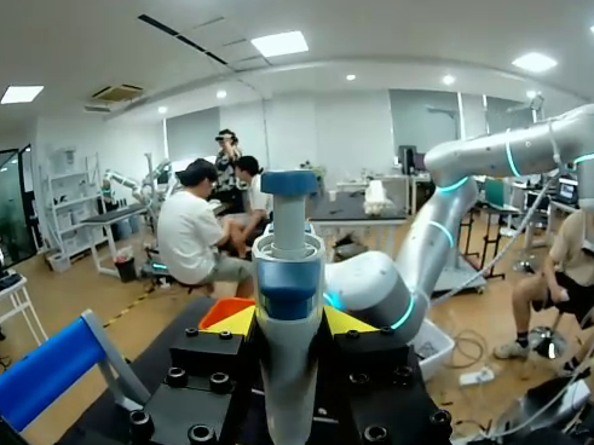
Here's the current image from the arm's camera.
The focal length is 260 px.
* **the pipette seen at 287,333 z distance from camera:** 0.09 m
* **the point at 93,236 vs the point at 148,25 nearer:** The point at 148,25
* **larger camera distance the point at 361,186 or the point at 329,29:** The point at 361,186
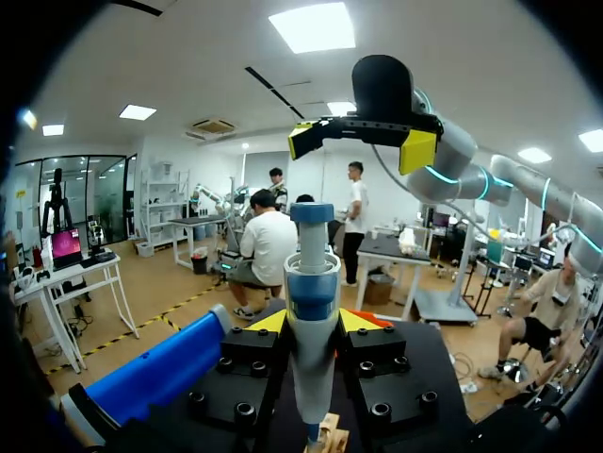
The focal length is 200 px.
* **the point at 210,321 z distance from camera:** 0.24 m
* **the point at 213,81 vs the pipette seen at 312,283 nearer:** The pipette seen at 312,283
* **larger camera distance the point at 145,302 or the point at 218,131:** The point at 218,131
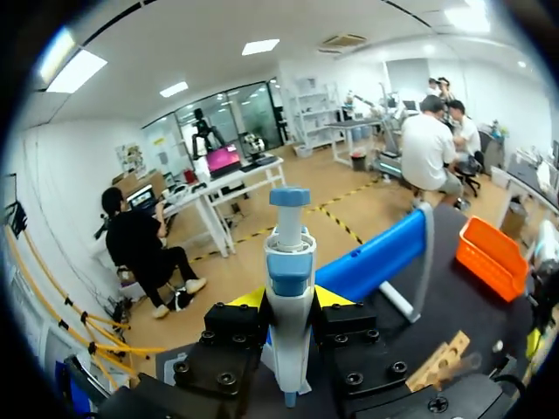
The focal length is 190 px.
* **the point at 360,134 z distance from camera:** 4.33 m
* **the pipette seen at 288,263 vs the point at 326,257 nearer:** The pipette seen at 288,263
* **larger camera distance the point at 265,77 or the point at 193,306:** The point at 265,77
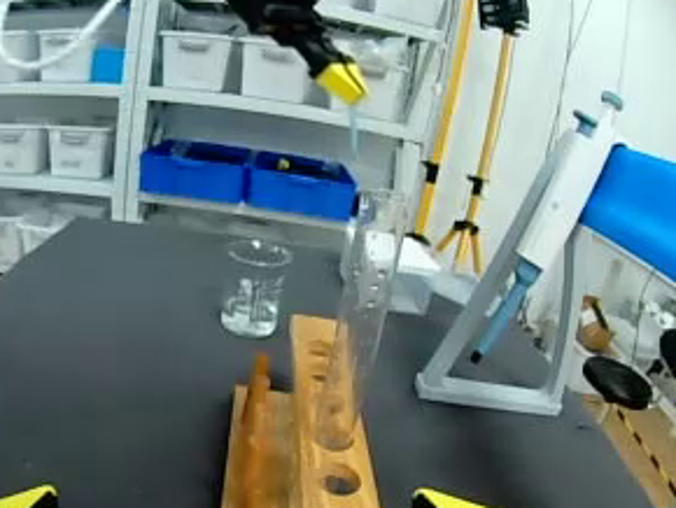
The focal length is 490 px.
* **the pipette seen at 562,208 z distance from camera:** 0.33 m
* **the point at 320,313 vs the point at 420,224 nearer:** The point at 320,313
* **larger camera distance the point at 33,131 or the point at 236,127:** The point at 236,127
